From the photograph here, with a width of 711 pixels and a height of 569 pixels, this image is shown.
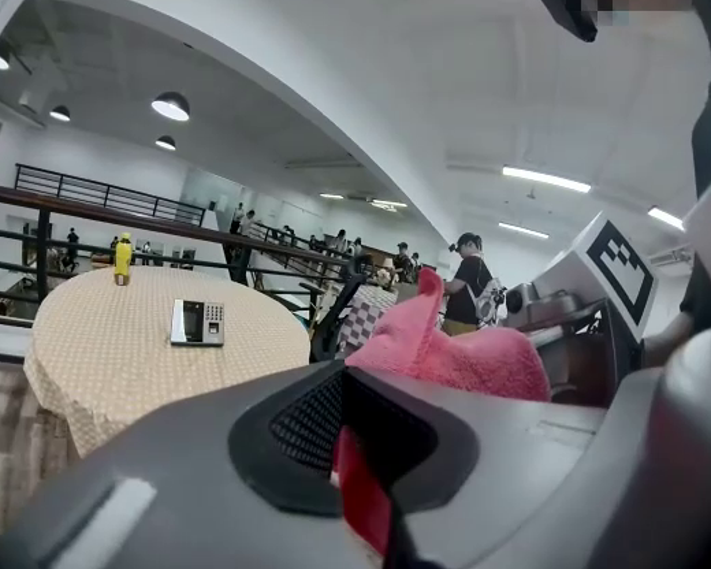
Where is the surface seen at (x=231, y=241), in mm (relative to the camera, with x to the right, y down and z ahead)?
(-949, -317, 1402)

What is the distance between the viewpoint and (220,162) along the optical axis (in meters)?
5.390

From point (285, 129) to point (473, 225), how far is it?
6838 mm

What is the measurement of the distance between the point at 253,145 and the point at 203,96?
2.878m

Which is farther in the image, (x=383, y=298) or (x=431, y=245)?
(x=431, y=245)

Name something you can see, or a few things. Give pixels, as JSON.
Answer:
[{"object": "yellow bottle", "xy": [121, 259]}, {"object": "cloth", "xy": [454, 356]}, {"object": "beige cover", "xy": [112, 356]}]

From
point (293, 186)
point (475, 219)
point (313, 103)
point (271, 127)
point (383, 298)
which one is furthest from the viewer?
point (293, 186)

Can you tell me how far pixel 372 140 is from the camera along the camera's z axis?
7.110 ft

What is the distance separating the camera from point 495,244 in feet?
20.344

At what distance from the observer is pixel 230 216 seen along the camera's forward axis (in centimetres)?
704.0

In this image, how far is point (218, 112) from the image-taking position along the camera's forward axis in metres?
3.803

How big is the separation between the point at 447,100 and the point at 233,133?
655.1 centimetres

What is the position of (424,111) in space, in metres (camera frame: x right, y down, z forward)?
(1.255, -2.983, 2.790)

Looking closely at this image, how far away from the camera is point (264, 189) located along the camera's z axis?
7032 millimetres

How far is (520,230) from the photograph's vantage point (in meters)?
4.940

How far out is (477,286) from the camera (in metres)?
1.675

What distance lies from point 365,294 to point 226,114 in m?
6.211

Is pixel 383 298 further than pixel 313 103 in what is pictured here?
Yes
